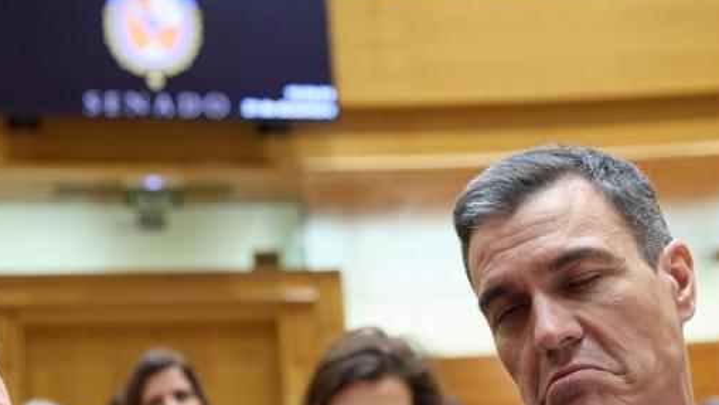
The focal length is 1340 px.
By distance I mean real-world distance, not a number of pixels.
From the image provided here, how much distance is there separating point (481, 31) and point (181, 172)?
7.68ft

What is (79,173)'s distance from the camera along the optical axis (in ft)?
28.9

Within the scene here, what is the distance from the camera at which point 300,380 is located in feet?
31.8

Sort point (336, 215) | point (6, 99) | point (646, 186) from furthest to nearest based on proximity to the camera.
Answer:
point (336, 215) > point (6, 99) > point (646, 186)

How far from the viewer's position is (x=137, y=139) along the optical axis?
9031 mm

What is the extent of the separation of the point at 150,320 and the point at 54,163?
4.76 ft

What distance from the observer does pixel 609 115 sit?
31.6ft

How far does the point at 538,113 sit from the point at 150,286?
9.85 feet

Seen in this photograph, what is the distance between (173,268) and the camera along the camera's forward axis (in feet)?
31.2

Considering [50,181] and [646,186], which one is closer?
[646,186]

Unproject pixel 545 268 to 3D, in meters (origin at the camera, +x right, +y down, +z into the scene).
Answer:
(0.22, 0.08, 1.63)

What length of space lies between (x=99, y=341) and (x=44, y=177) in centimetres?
136

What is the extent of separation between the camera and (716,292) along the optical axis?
1195 cm

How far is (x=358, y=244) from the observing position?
10.3m

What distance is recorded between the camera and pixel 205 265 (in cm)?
956

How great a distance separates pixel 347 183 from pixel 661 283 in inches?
302

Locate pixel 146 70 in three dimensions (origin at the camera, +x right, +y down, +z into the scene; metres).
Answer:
(-1.36, -0.85, 8.55)

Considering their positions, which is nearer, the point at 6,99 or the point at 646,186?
the point at 646,186

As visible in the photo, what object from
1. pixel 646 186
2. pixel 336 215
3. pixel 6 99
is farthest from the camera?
pixel 336 215

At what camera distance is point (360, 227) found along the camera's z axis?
10.2 metres

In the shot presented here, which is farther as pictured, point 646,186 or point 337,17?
point 337,17

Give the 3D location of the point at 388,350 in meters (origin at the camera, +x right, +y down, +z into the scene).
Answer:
(0.07, 0.37, 3.36)

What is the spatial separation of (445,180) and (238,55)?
1.72 meters
